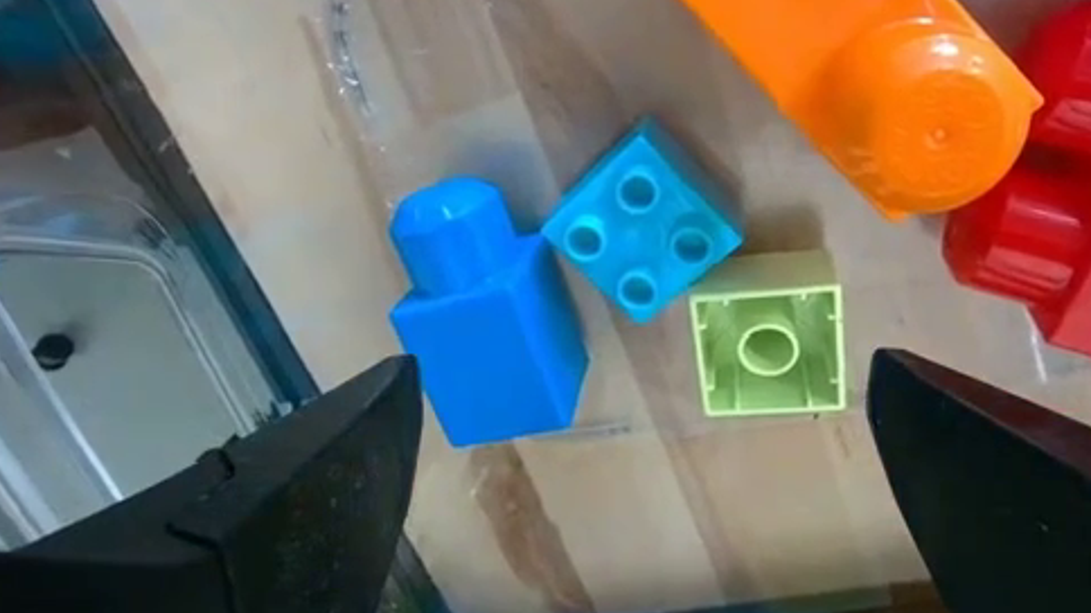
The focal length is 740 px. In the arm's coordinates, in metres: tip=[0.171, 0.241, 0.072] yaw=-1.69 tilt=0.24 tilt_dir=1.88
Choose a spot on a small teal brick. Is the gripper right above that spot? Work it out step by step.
Small teal brick: pixel (645, 228)
Going straight down, the gripper lands at: (701, 245)
Gap right in the picture: about -0.012 m
Gap up in the picture: about 0.003 m
Picture right, in the arm's axes = (cos(yaw), sin(yaw)) = (cos(-1.69), sin(-1.69)) = (-0.119, -0.993)
Picture up, in the arm's axes = (-sin(yaw), cos(yaw)) = (0.993, -0.119)
Move = gap right * picture right + gap up * picture up = -0.012 * (-0.119, -0.993) + 0.003 * (0.993, -0.119) = (0.004, 0.012) m
New position = tip + move = (0.171, 0.241) + (0.004, 0.012) = (0.175, 0.253) m
Distance to move = sqrt(0.004^2 + 0.012^2) = 0.013 m
Lined up (within 0.02 m)? 0.013 < 0.02, so yes
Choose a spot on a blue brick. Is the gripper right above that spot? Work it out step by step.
Blue brick: pixel (485, 318)
Going straight down, the gripper lands at: (701, 245)
Gap right in the picture: about -0.045 m
Gap up in the picture: about -0.018 m
Picture right, in the arm's axes = (cos(yaw), sin(yaw)) = (cos(-1.69), sin(-1.69)) = (-0.119, -0.993)
Picture up, in the arm's axes = (-sin(yaw), cos(yaw)) = (0.993, -0.119)
Move = gap right * picture right + gap up * picture up = -0.045 * (-0.119, -0.993) + (-0.018) * (0.993, -0.119) = (-0.013, 0.047) m
New position = tip + move = (0.171, 0.241) + (-0.013, 0.047) = (0.158, 0.288) m
Distance to move = sqrt((-0.013)^2 + 0.047^2) = 0.049 m
Lined up (within 0.02 m)? 0.049 >= 0.02, so no
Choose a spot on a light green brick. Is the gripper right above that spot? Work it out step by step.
Light green brick: pixel (765, 305)
Going straight down, the gripper lands at: (701, 245)
Gap right in the picture: about 0.015 m
Gap up in the picture: about -0.014 m
Picture right, in the arm's axes = (cos(yaw), sin(yaw)) = (cos(-1.69), sin(-1.69)) = (-0.119, -0.993)
Picture up, in the arm's axes = (-sin(yaw), cos(yaw)) = (0.993, -0.119)
Move = gap right * picture right + gap up * picture up = 0.015 * (-0.119, -0.993) + (-0.014) * (0.993, -0.119) = (-0.016, -0.013) m
New position = tip + move = (0.171, 0.241) + (-0.016, -0.013) = (0.155, 0.228) m
Distance to move = sqrt((-0.016)^2 + (-0.013)^2) = 0.021 m
Lined up (within 0.02 m)? 0.021 >= 0.02, so no
